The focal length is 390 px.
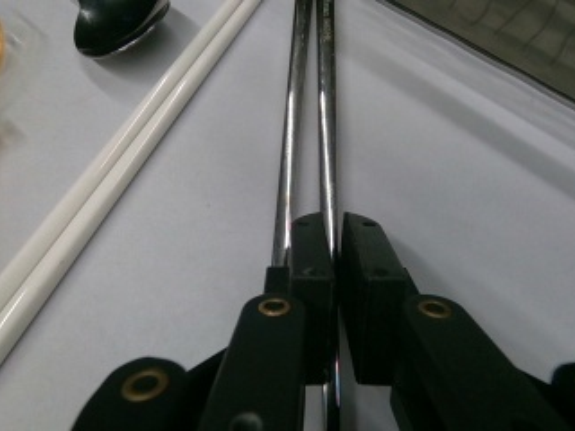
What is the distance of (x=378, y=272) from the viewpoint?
0.241 ft

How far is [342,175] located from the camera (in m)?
0.123

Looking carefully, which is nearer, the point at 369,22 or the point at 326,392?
the point at 326,392

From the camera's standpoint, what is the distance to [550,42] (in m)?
0.117

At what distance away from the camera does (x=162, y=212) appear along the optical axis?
0.395ft

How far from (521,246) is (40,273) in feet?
0.461

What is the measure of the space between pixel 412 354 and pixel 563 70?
0.112 m

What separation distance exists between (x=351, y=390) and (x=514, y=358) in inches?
1.97

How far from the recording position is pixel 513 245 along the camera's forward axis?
113 mm

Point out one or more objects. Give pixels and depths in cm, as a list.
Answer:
- metal chopsticks (327, 117): 13.1 cm

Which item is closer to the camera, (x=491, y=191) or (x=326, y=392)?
(x=326, y=392)

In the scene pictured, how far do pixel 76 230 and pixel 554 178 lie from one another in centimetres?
14.8

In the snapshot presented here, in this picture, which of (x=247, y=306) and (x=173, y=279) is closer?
(x=247, y=306)

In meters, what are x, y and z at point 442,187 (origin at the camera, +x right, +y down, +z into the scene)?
(0.048, -0.009, 0.120)

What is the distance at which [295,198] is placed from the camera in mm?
120

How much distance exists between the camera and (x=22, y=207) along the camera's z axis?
0.125 metres

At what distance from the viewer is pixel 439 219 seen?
0.381 ft

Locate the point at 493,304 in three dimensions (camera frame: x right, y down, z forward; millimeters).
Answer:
(57, 25, 106)
